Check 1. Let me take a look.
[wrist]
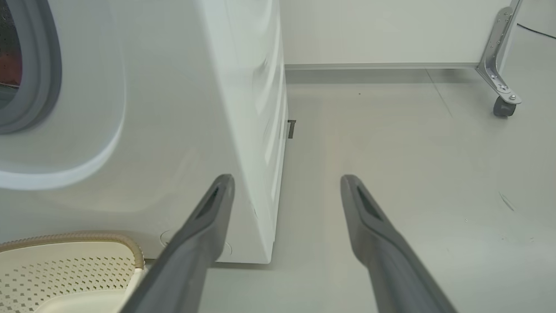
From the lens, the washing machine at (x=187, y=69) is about 22.2cm away.
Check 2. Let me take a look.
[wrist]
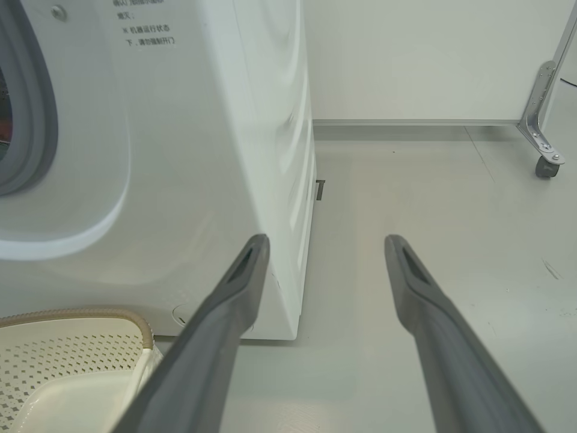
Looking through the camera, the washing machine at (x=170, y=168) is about 24.5cm away.
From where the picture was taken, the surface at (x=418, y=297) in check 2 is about 8.2cm away.
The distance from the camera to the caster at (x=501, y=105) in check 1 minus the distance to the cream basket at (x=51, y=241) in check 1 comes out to 31.6cm.
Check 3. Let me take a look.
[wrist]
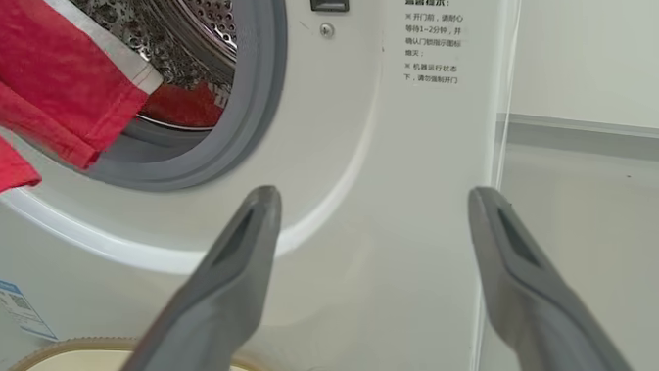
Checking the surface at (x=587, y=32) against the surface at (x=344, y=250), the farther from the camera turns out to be the surface at (x=587, y=32).
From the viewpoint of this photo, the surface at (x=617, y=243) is 70.8cm away.
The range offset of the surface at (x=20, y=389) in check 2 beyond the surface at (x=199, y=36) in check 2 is 24.2cm.
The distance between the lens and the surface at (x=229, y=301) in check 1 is 42.7cm.
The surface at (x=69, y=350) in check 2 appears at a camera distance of 42.3cm.
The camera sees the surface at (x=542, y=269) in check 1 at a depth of 41.0cm.
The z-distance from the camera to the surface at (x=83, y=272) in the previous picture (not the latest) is 35.8cm.
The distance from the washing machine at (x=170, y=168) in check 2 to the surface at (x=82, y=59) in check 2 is 8.9cm.
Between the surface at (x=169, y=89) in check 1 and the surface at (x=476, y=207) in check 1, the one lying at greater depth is the surface at (x=476, y=207) in check 1.
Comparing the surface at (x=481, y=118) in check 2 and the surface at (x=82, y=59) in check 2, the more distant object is the surface at (x=481, y=118) in check 2.
